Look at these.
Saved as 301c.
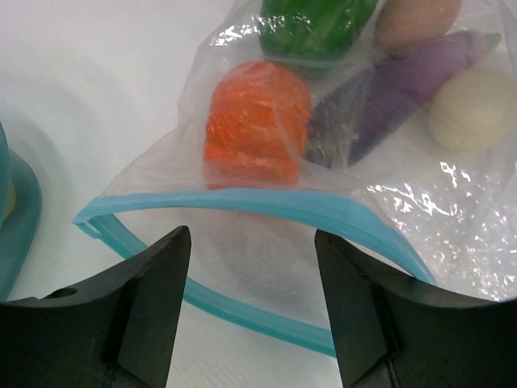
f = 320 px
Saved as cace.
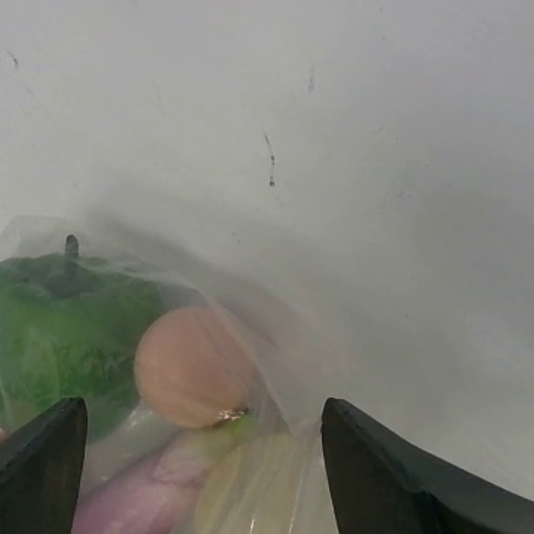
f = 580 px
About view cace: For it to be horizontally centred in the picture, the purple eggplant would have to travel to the right.
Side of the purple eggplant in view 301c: right.
